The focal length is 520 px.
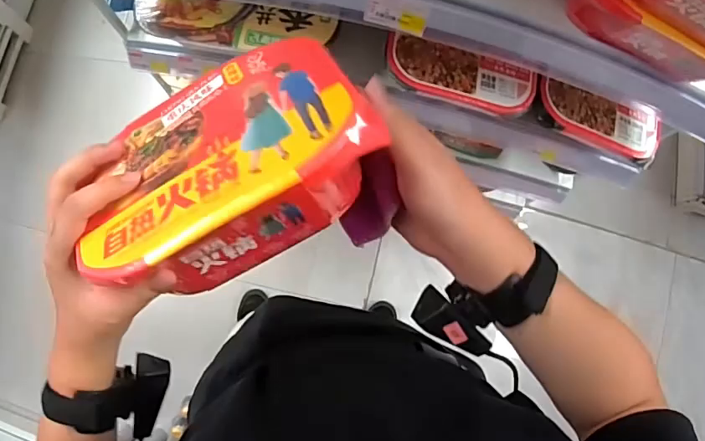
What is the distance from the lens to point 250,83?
312 millimetres

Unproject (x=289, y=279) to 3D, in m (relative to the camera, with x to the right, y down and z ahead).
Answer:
(-0.172, 0.163, 1.403)

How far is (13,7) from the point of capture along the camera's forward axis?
128.0 cm

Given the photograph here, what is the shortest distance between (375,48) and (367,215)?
30.8 centimetres

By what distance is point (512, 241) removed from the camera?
342 mm

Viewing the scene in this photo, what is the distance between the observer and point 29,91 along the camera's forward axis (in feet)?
4.668

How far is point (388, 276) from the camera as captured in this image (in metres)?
1.419

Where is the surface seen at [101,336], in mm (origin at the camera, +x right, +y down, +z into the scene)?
(-169, 80, 314)

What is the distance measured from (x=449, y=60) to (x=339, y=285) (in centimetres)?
95.2

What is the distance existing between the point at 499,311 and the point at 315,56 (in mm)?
213

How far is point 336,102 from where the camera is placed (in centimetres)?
28.1

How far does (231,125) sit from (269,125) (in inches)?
1.07

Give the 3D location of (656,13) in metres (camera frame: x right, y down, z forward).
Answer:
(0.227, -0.147, 0.304)

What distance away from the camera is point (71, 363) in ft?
1.027

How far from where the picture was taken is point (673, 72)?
0.373 meters

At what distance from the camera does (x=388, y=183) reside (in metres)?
0.344

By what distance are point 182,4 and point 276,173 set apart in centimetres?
35.0

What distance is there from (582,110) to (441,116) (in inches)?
10.44
